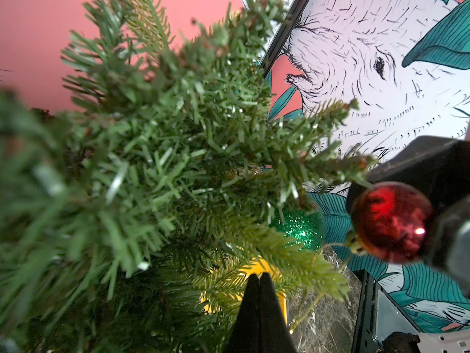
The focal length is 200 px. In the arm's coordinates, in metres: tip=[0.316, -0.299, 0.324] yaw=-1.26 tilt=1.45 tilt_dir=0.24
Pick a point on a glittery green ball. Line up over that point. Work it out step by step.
Glittery green ball: at (310, 223)
Going straight down, the gripper lands at: (259, 283)
Error right in the image ≈ 0.035 m
Error up in the image ≈ 0.042 m
Image right, in the arm's axes = (cos(yaw), sin(yaw)) = (cos(-1.26), sin(-1.26)) = (0.306, -0.952)
Image up, in the arm's axes = (-sin(yaw), cos(yaw)) = (0.952, 0.306)
Move = error right * image right + error up * image up = 0.035 * (0.306, -0.952) + 0.042 * (0.952, 0.306) = (0.051, -0.020) m
Goal = tip + move = (0.316, -0.299) + (0.051, -0.020) = (0.367, -0.319) m
Length of the move = sqrt(0.051^2 + (-0.020)^2) = 0.055 m
Lined up before moving (within 0.02 m)? 0.055 >= 0.02, so no
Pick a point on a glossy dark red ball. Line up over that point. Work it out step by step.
Glossy dark red ball: at (392, 210)
Going straight down, the gripper lands at: (259, 283)
Error right in the image ≈ 0.013 m
Error up in the image ≈ -0.002 m
Image right, in the arm's axes = (cos(yaw), sin(yaw)) = (cos(-1.26), sin(-1.26)) = (0.306, -0.952)
Image up, in the arm's axes = (-sin(yaw), cos(yaw)) = (0.952, 0.306)
Move = error right * image right + error up * image up = 0.013 * (0.306, -0.952) + (-0.002) * (0.952, 0.306) = (0.002, -0.013) m
Goal = tip + move = (0.316, -0.299) + (0.002, -0.013) = (0.318, -0.312) m
Length of the move = sqrt(0.002^2 + (-0.013)^2) = 0.013 m
Lined up before moving (within 0.02 m)? 0.013 < 0.02, so yes
